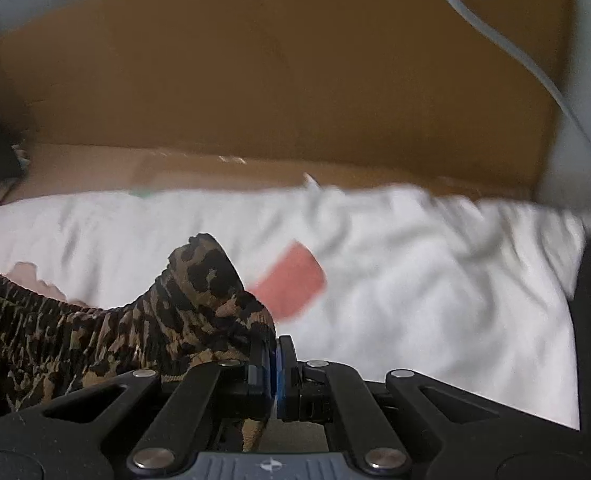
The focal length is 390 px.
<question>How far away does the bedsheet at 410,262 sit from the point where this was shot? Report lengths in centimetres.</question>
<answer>I'd estimate 27.0 centimetres.</answer>
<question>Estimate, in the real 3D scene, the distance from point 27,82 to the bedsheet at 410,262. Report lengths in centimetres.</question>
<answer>60.1 centimetres or so.</answer>
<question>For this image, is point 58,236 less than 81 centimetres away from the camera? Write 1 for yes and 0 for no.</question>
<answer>1</answer>
